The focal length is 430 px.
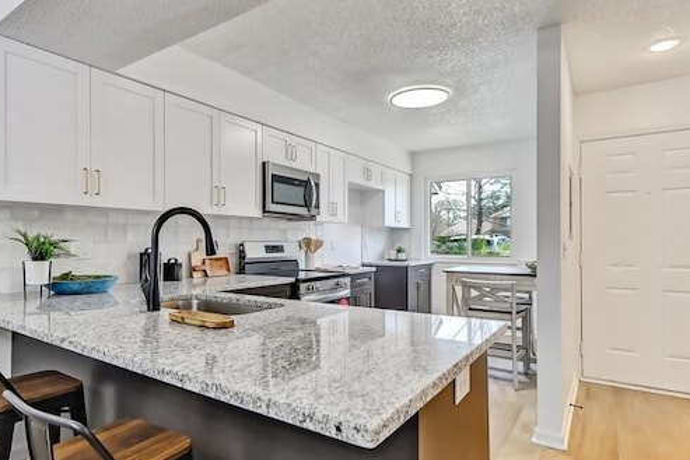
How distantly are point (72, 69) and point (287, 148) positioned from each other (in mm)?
1734

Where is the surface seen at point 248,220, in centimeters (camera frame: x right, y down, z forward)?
(-83, -8, 356)

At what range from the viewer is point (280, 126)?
3.51m

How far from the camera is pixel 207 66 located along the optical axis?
2863mm

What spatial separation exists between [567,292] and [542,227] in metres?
0.58

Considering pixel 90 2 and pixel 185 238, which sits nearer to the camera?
pixel 90 2

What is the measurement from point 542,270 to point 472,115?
7.13 ft

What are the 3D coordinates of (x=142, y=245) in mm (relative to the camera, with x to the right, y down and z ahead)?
(-1342, 103, 2712)

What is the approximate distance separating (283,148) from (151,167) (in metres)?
1.27

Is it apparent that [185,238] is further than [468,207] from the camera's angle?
No

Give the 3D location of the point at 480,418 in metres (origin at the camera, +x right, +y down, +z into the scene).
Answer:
(0.41, 0.58, 1.33)

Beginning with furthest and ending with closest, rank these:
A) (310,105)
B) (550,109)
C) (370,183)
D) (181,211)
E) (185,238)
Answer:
(370,183) → (310,105) → (185,238) → (550,109) → (181,211)

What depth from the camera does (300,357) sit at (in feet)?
3.03

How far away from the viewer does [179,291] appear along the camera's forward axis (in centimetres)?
218

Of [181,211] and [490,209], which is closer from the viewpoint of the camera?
[181,211]

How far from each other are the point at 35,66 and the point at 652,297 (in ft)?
14.1

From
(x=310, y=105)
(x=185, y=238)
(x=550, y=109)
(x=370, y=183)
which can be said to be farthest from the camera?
(x=370, y=183)

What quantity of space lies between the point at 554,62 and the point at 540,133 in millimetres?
404

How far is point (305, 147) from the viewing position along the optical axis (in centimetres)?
379

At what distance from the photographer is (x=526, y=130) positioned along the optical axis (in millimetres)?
4849

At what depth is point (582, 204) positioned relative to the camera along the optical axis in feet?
11.9

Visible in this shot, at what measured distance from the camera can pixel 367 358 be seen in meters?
0.92

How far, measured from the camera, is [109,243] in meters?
2.52
